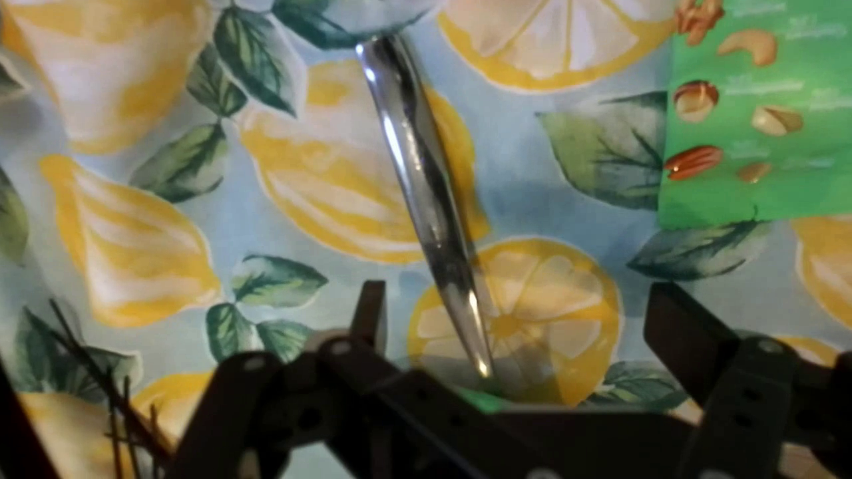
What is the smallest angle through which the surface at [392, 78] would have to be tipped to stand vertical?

85°

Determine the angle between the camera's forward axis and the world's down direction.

23°

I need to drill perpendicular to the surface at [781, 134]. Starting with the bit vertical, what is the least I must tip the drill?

17°

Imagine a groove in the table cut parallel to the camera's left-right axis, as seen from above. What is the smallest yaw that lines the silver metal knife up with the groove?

72°

